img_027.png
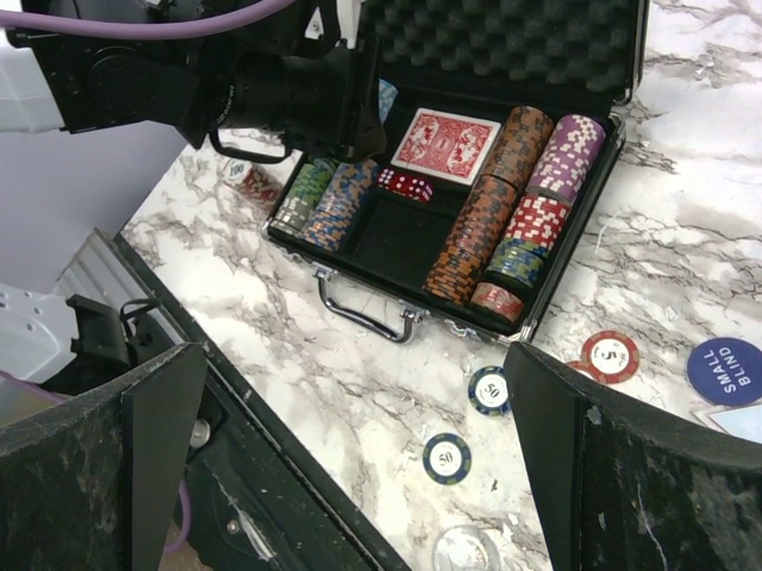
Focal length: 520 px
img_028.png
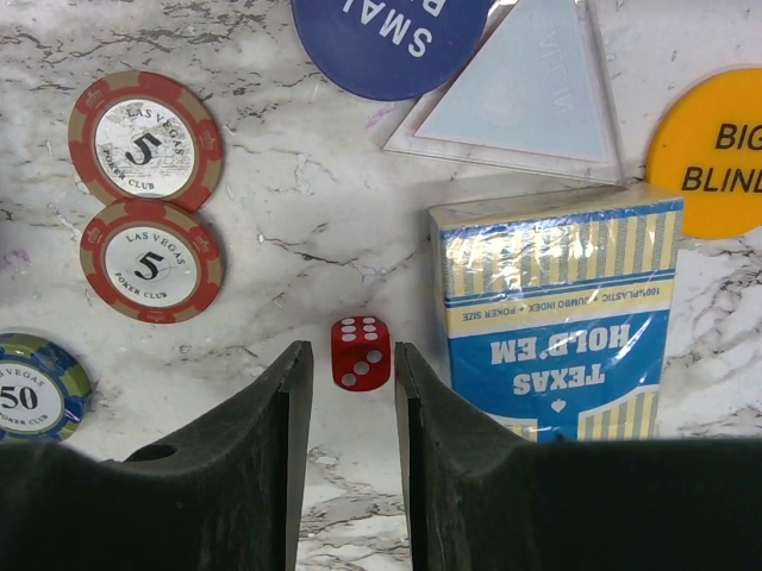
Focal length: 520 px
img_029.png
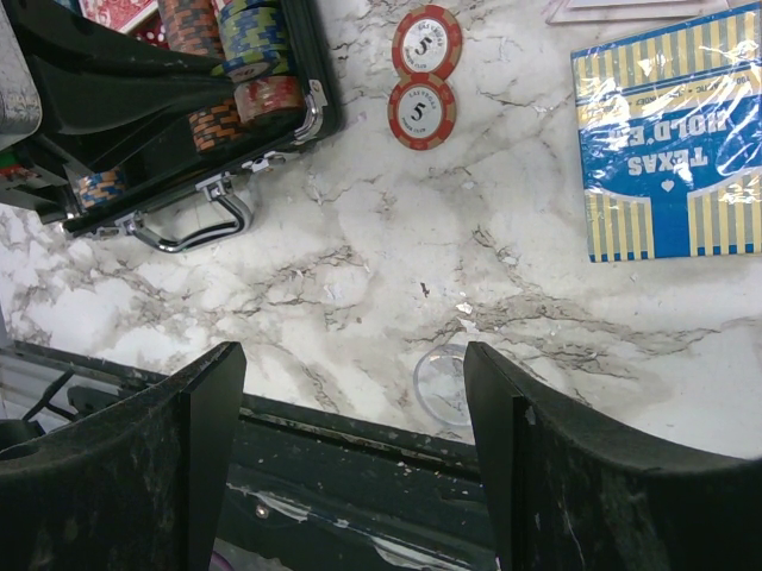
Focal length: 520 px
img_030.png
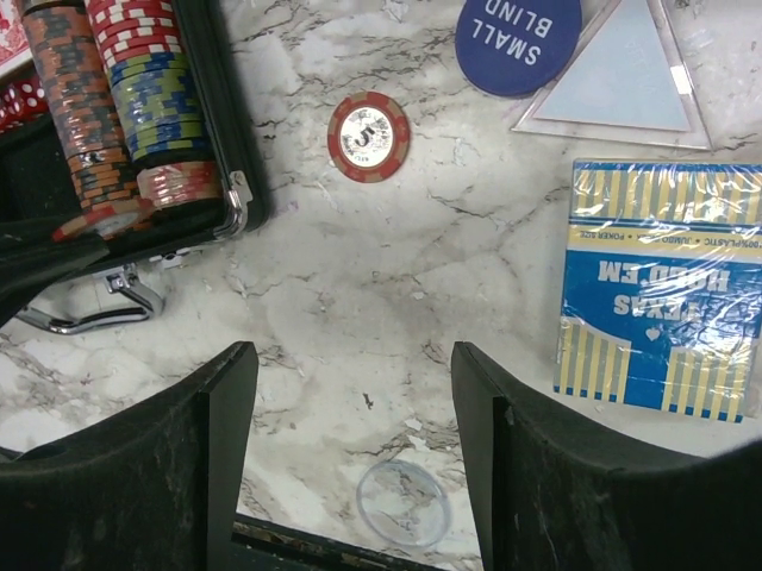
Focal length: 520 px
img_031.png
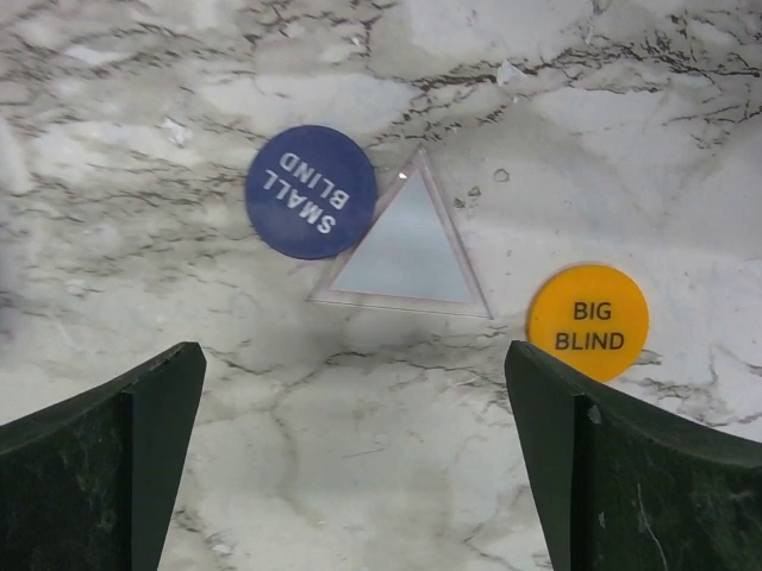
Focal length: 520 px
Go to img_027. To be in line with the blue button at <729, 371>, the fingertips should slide 244 millimeters to the right.
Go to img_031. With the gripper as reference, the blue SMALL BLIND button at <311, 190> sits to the left.
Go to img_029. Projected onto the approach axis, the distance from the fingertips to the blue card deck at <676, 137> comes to 92 millimeters.
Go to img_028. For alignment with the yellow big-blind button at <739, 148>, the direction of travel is right.
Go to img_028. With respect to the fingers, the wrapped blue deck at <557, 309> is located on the right.
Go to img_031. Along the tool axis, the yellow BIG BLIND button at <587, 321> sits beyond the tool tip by 39 millimeters.
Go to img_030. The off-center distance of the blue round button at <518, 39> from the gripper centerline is 60 millimeters to the right.
